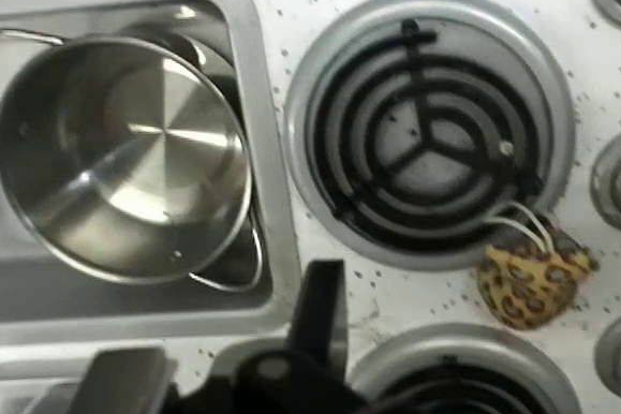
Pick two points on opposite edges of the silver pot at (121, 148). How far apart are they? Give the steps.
Physical size ~ 12.7 cm
Edges: (111, 280), (121, 34)
Apparent size = sqrt((121 - 111)**2 + (280 - 34)**2) = 246 px
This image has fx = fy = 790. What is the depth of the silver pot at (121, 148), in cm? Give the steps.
Distance = focal length * physical size / apparent size = 790 * 12.7 / 246 = 40.8 cm
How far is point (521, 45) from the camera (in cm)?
34.3
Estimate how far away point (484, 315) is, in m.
0.404
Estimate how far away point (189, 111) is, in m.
0.392
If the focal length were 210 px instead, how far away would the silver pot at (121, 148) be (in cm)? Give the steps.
Distance = focal length * physical size / apparent size = 210 * 12.7 / 246 = 10.8 cm
